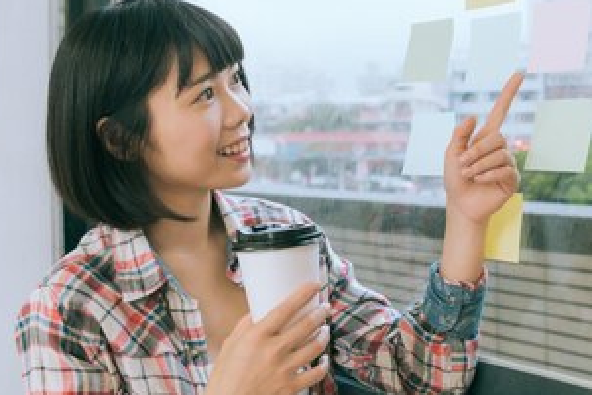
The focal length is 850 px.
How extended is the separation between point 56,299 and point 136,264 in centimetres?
12

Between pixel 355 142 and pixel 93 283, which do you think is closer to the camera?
pixel 93 283

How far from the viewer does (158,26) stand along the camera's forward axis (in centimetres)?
125

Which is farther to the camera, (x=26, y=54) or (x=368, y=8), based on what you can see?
(x=26, y=54)

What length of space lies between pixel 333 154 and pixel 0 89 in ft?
2.89

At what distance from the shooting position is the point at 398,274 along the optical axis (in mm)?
1438

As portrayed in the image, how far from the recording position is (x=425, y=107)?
1.26 metres

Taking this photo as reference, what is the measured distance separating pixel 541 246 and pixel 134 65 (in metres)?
0.63

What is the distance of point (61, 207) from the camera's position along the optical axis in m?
2.10

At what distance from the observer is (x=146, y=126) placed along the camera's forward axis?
1.25 meters

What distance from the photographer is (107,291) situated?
122cm

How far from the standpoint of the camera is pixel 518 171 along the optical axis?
113cm

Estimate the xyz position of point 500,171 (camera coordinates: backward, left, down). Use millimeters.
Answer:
(-1095, -269, -33)

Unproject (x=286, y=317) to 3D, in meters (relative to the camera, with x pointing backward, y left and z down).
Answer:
(-1.02, 0.01, 0.14)

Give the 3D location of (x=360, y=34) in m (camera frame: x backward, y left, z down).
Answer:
(-1.43, -0.11, -0.28)

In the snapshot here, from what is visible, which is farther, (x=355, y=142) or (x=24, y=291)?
(x=24, y=291)

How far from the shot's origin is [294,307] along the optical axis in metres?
1.01

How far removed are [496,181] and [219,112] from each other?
415 mm

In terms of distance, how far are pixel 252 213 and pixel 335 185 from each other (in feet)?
0.59

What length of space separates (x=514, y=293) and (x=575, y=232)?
0.16 m

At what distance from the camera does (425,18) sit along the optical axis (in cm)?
126

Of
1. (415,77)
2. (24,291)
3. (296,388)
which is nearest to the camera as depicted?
(296,388)

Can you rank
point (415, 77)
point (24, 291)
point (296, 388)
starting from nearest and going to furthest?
point (296, 388) → point (415, 77) → point (24, 291)
